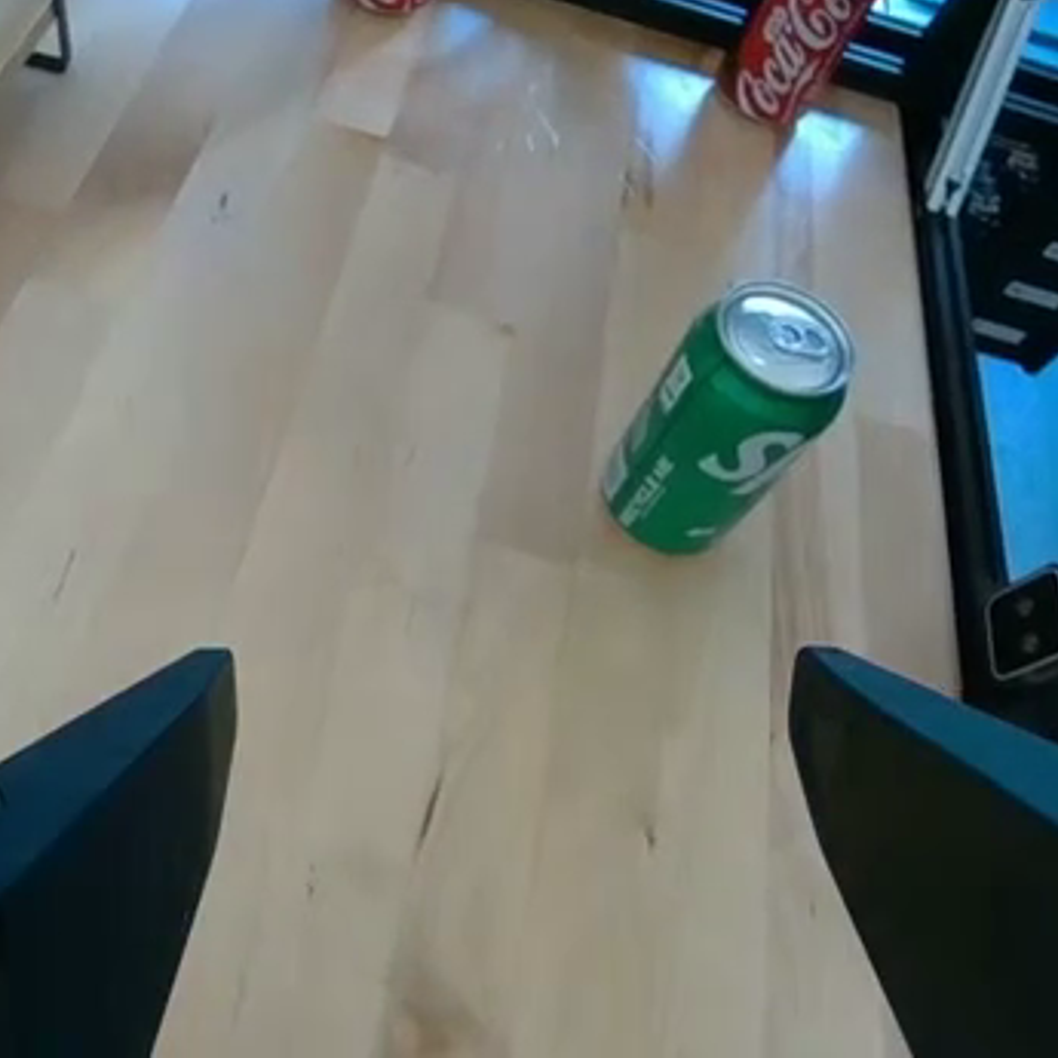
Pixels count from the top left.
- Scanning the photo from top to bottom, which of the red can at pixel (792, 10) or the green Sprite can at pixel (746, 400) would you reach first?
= the red can
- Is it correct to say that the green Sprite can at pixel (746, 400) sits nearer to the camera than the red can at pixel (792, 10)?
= yes
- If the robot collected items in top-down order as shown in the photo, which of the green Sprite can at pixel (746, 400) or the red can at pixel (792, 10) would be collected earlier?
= the red can
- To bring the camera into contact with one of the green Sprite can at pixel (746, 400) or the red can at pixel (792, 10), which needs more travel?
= the red can
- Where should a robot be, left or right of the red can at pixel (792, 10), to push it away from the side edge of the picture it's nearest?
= right
